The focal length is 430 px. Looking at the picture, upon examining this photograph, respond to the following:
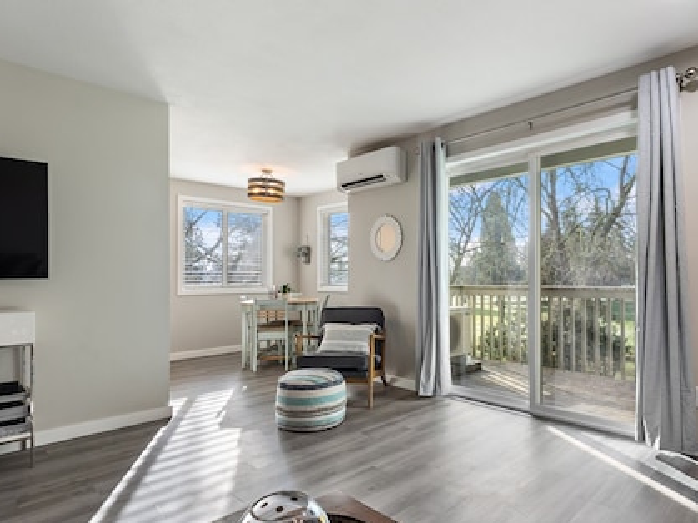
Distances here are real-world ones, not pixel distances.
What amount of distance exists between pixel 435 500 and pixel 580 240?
2135 millimetres

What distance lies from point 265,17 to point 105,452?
2825 mm

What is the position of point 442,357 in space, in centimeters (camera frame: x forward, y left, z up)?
(389, -89, -90)

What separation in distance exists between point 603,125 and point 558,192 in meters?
0.58

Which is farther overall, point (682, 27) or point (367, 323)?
point (367, 323)

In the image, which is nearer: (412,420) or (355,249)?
(412,420)

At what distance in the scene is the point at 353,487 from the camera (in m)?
2.27

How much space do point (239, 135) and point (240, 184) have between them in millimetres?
2245

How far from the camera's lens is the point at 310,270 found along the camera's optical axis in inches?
288

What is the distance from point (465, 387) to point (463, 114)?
8.22 feet

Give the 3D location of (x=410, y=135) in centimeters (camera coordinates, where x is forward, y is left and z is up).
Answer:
(437, -66, 128)

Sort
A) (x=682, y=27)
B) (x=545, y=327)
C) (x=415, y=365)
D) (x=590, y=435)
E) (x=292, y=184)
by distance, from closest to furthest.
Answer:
(x=682, y=27)
(x=590, y=435)
(x=545, y=327)
(x=415, y=365)
(x=292, y=184)

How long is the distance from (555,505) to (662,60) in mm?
2777

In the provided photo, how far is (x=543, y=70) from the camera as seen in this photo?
9.34ft

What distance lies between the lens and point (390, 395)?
399 centimetres

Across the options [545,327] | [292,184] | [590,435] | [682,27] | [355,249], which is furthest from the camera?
[292,184]

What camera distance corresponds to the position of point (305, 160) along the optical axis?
5438mm

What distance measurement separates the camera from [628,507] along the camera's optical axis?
182 cm

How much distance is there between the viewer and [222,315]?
266 inches

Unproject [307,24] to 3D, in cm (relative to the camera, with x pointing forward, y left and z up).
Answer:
(253, 21, 133)

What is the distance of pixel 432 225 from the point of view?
155 inches

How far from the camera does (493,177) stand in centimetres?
376
